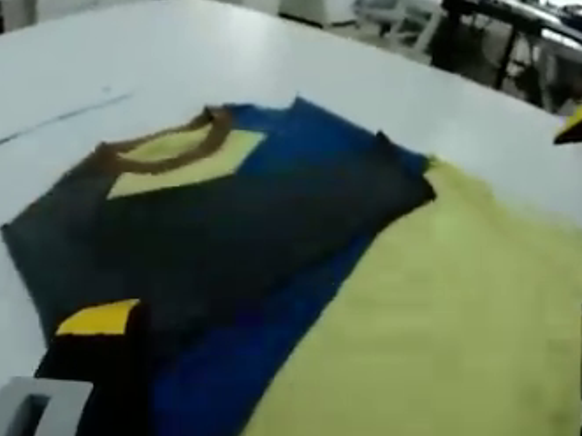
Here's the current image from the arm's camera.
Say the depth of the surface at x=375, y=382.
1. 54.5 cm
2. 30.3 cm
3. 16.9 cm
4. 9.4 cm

3

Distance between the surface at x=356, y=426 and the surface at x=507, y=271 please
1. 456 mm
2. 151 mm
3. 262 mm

2

